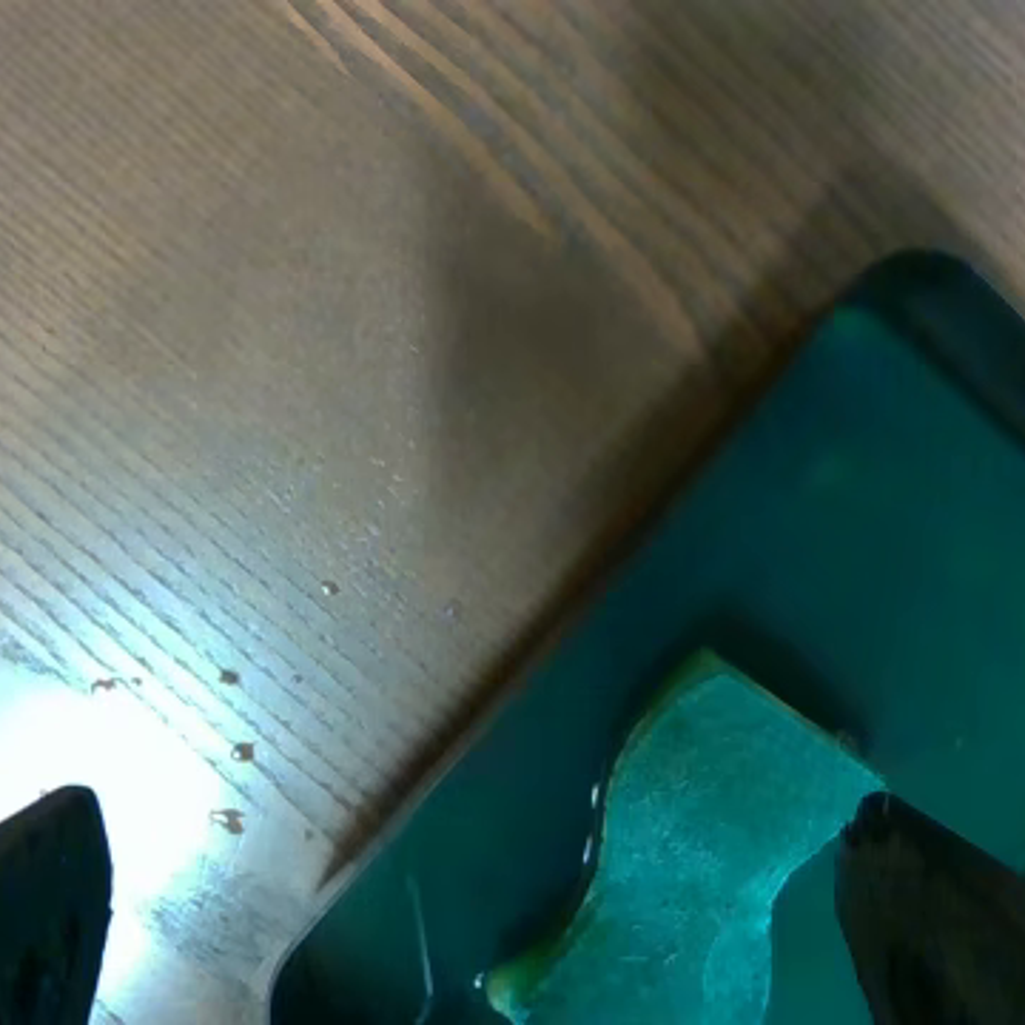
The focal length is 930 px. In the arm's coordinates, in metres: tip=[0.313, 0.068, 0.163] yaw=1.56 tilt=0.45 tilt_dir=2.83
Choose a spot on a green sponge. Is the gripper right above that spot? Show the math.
Green sponge: at (738, 787)
Going straight down, the gripper lands at: (386, 615)
Error right in the image ≈ 0.094 m
Error up in the image ≈ -0.044 m
Image right, in the arm's axes = (cos(yaw), sin(yaw)) = (cos(1.56), sin(1.56)) = (0.011, 1.000)
Image up, in the arm's axes = (-sin(yaw), cos(yaw)) = (-1.000, 0.011)
Move = error right × image right + error up × image up = 0.094 × (0.011, 1.000) + (-0.044) × (-1.000, 0.011) = (0.045, 0.094) m
Target = tip + move = (0.313, 0.068) + (0.045, 0.094) = (0.358, 0.162) m
Length of the move = √(0.045² + 0.094²) = 0.104 m
Lined up (within 0.02 m)? 0.104 ≥ 0.02, so no
